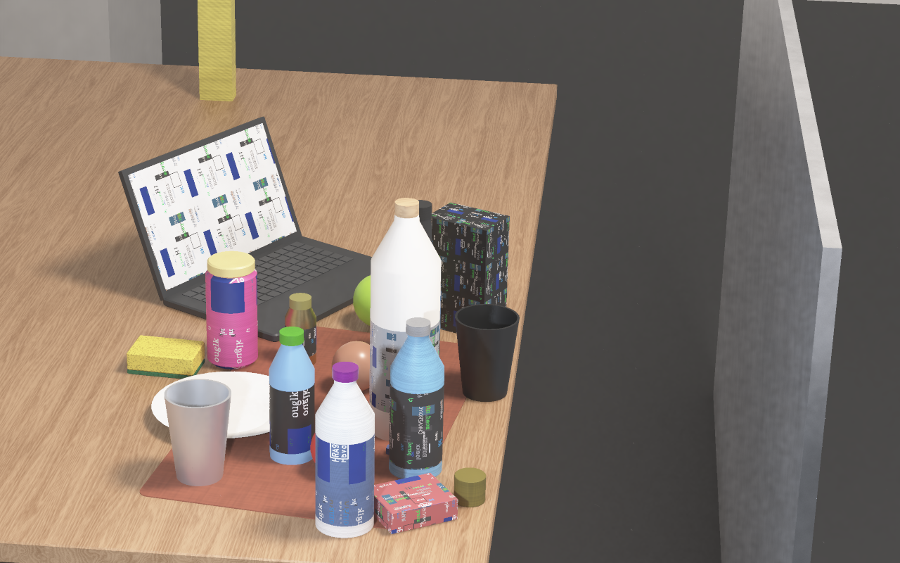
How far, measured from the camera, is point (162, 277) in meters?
3.143

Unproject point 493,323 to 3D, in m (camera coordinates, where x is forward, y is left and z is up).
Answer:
(2.907, -0.059, -0.056)

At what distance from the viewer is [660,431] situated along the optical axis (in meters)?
4.243

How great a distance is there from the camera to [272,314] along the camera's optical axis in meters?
3.099

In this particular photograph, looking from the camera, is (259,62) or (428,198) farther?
(259,62)

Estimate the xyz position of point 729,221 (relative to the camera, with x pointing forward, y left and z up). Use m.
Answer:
(4.155, -0.535, 0.115)

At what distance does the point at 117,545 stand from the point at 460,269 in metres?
0.738

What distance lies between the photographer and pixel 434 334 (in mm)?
2729

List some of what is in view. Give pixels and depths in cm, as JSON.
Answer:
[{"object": "cup", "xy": [198, 429], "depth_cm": 260.6}, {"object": "bottle", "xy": [344, 457], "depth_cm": 249.7}]

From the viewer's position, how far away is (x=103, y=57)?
5.663 m

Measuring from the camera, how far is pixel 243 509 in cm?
259.7

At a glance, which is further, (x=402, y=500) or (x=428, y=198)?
(x=428, y=198)

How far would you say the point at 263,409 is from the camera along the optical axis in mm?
2835

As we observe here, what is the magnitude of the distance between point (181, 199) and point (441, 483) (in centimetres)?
74.5

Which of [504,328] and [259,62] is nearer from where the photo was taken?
[504,328]

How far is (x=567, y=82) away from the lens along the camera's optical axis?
6.295 metres

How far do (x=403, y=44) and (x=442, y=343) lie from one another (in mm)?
3650

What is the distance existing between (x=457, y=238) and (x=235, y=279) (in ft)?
1.077
